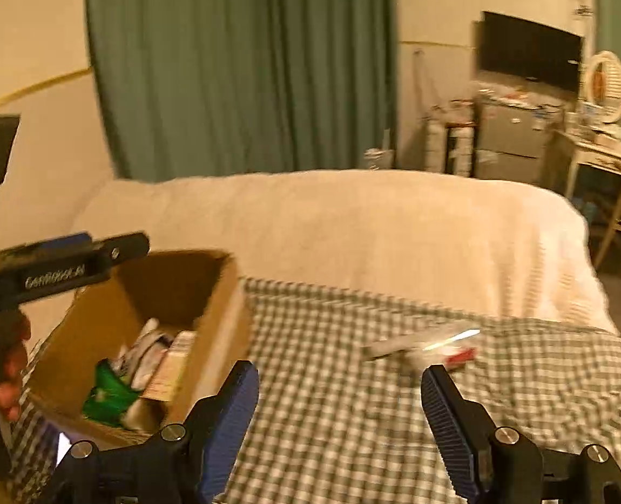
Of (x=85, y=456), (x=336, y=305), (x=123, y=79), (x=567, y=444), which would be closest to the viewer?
(x=85, y=456)

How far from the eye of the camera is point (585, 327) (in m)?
0.37

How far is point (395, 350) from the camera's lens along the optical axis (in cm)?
44.1

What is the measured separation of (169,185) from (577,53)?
239.7 cm

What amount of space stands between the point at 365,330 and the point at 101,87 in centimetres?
116.1

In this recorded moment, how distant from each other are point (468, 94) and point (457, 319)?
194.8 cm

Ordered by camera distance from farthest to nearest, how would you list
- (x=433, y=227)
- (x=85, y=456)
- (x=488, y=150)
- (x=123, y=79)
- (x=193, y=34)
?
(x=488, y=150), (x=193, y=34), (x=123, y=79), (x=433, y=227), (x=85, y=456)

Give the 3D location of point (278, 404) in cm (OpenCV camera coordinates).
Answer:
(-4.3, 19.2, 39.3)

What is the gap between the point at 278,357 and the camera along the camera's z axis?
0.46m

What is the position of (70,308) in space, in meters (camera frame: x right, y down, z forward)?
(-0.333, 0.068, 0.368)

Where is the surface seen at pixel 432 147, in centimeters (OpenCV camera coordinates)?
(68.5, -61.2, 176.0)

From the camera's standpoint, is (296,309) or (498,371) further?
(296,309)

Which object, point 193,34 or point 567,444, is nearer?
point 567,444

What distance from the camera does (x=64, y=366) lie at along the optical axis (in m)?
0.34

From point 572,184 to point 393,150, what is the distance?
1235 millimetres

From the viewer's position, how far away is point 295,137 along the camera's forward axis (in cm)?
240.9

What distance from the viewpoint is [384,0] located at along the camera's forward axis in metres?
1.71

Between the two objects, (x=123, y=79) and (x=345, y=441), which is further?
(x=123, y=79)

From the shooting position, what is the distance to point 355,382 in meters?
0.41

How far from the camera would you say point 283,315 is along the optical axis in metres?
0.51

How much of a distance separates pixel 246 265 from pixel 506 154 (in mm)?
1739

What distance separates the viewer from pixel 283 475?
312mm

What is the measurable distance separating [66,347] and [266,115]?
2.16 meters
